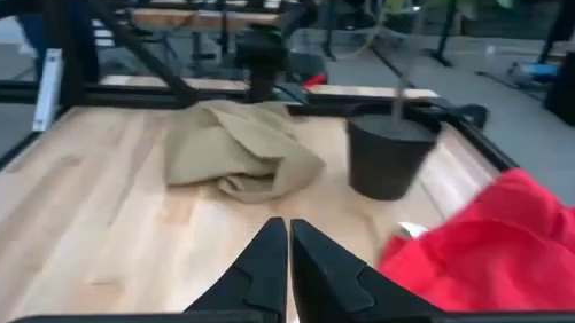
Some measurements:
Would you say point (x=489, y=45) sits under 80 inches away from the camera? no
Need the camera-distance difference: point (x=354, y=173) minus point (x=41, y=274). 6.5 inches
What's the z-distance of point (x=280, y=113) from the camera? 25.8 inches
Using depth, how far is point (x=280, y=113) from point (x=461, y=30)? 202.5 inches
